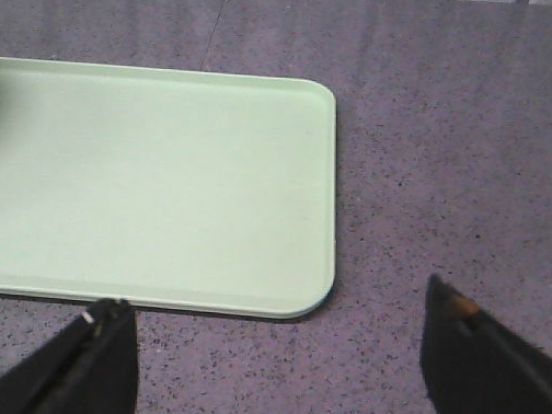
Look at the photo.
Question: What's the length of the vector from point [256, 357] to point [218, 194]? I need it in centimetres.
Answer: 13.6

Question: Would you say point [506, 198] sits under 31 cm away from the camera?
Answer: no

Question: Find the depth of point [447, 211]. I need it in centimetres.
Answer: 40.1

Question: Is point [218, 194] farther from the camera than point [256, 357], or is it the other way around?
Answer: point [218, 194]

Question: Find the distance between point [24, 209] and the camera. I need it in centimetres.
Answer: 38.5

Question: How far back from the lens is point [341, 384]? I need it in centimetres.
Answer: 30.2

